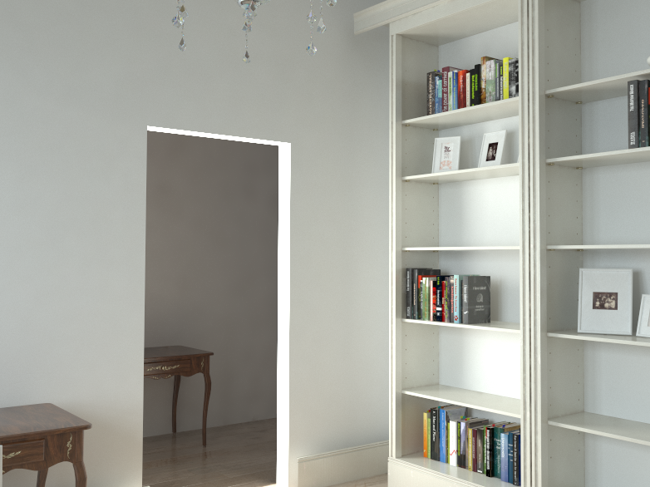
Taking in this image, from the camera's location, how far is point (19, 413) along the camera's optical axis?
3.10 metres

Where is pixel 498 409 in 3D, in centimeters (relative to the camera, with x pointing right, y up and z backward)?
(87, -83, -373)

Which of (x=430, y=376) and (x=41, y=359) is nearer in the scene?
(x=41, y=359)

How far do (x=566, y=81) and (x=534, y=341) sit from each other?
4.21 feet

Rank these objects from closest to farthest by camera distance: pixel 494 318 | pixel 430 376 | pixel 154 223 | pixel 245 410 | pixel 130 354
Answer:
pixel 130 354, pixel 494 318, pixel 430 376, pixel 154 223, pixel 245 410

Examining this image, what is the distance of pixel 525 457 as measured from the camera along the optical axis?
3519 millimetres

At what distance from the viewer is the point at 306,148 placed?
4.38 metres

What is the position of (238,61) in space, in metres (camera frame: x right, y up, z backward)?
(-0.49, 1.02, -4.09)

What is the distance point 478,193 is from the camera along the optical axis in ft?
13.9

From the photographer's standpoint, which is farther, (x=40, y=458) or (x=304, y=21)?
(x=304, y=21)

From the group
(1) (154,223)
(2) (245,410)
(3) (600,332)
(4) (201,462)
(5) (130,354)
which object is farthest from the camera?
(2) (245,410)

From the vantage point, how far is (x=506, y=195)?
4.09 metres

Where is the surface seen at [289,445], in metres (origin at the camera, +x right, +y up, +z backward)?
(-0.20, -1.16, -4.27)

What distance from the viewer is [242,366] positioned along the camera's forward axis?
5.97 m

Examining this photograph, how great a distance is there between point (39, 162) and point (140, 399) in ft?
4.16

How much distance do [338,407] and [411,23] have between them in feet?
7.55

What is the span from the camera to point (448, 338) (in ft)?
14.5

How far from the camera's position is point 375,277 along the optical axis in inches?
185

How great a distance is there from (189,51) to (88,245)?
118 cm

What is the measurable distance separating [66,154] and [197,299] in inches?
94.8

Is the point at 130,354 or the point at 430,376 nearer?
the point at 130,354

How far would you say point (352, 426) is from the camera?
4.56m

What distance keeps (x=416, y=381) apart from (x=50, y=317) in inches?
82.5
